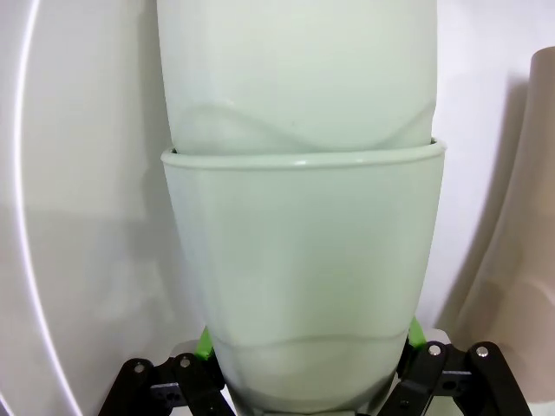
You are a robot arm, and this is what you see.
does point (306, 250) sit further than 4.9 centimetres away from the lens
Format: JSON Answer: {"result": true}
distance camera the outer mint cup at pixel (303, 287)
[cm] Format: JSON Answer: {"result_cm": 6.7}
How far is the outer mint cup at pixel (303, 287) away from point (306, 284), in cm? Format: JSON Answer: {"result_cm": 0.1}
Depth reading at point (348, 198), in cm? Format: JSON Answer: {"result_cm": 5.9}
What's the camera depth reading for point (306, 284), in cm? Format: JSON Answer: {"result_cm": 6.7}
